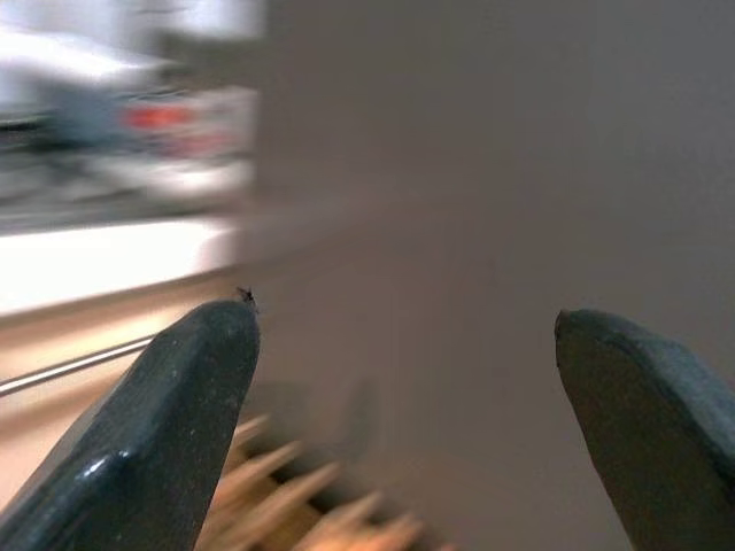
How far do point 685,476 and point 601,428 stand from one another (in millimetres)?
20

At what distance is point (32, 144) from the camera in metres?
0.848

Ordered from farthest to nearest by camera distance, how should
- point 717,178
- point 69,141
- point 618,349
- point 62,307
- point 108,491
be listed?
point 69,141 > point 62,307 > point 717,178 > point 618,349 > point 108,491

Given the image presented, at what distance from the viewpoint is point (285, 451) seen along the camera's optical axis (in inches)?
14.73

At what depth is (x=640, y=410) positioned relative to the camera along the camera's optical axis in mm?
71

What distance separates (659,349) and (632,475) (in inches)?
0.82

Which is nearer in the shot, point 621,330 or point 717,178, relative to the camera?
point 621,330

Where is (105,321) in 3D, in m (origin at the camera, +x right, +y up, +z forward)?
(-0.222, -0.038, 0.391)

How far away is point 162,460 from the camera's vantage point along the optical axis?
2.37 inches

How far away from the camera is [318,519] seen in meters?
0.363

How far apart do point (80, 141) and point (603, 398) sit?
1.007 meters

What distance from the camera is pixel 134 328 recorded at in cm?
41.5

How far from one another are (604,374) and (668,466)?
0.060 feet

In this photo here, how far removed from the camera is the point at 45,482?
53mm

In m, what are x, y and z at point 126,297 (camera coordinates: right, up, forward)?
(-0.206, -0.019, 0.396)

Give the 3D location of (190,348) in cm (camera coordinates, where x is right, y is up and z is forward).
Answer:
(-2.7, -1.1, 7.1)

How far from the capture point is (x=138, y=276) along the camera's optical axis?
404mm

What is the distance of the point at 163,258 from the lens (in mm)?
431

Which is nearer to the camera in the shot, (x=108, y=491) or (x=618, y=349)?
(x=108, y=491)

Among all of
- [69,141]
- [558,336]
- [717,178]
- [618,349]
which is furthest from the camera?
[69,141]

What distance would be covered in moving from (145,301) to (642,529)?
41.5 centimetres

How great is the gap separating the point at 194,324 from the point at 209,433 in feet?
0.059

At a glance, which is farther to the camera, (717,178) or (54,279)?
(54,279)
